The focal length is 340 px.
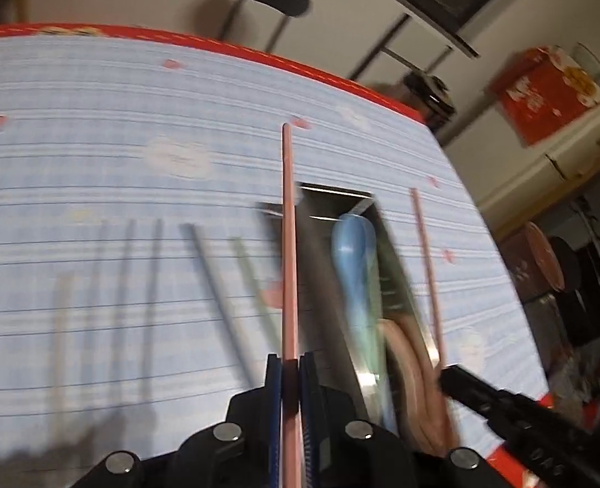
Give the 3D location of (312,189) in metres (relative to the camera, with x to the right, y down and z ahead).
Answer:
(0.011, -0.049, 0.303)

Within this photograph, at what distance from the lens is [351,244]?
312 mm

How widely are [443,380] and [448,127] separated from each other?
6.981 feet

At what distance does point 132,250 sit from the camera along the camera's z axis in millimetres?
228

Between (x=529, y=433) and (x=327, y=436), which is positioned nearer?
(x=327, y=436)

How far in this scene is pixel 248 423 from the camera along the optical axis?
8.0 centimetres

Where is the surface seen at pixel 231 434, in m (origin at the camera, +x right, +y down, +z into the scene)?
(-0.016, 0.046, 0.073)

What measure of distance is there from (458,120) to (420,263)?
1920 mm

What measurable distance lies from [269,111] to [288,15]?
29.12 inches

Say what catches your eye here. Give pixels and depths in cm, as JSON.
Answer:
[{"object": "blue checked tablecloth", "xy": [9, 202], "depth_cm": 18.8}, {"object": "metal tray", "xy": [337, 202], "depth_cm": 32.9}]

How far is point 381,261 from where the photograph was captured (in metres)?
0.328

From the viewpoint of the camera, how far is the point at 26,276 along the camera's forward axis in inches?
6.86

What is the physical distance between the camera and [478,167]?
5.647ft

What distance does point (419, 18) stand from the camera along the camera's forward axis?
47.25 inches

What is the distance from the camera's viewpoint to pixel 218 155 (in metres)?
0.322

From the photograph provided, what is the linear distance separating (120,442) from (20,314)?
0.104 metres

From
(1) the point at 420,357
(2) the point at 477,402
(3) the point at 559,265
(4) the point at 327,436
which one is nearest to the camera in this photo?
(4) the point at 327,436

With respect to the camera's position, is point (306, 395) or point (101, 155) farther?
point (101, 155)
